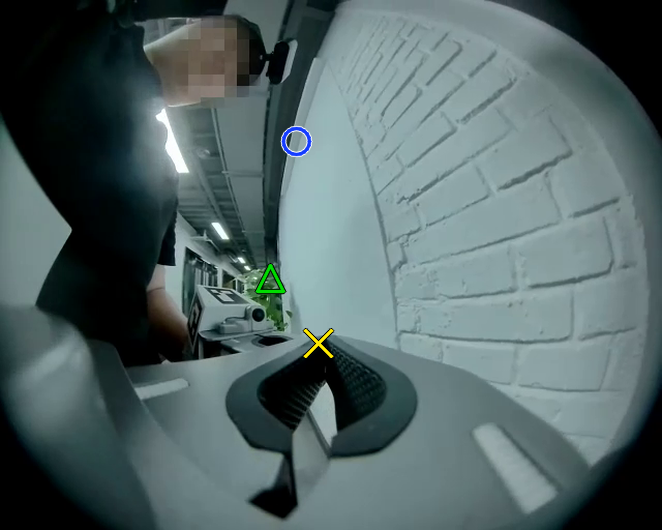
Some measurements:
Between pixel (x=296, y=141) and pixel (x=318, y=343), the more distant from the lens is pixel (x=296, y=141).
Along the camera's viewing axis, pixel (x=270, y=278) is 1.5 m out.
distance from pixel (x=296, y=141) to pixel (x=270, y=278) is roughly 1.4 m
